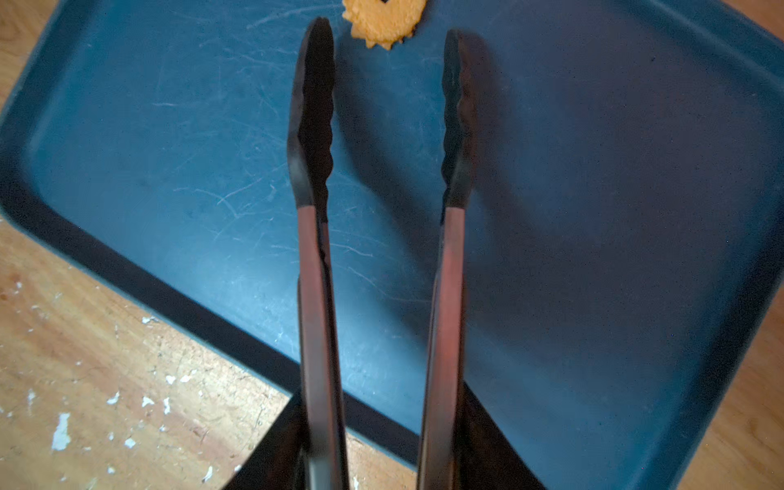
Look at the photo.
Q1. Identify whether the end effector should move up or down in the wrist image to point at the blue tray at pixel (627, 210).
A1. up

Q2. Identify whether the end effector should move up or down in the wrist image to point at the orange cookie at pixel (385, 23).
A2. up

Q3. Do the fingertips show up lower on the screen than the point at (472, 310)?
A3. yes

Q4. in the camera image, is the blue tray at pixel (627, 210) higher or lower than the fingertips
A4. higher

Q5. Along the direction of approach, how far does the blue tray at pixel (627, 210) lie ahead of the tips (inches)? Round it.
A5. 3

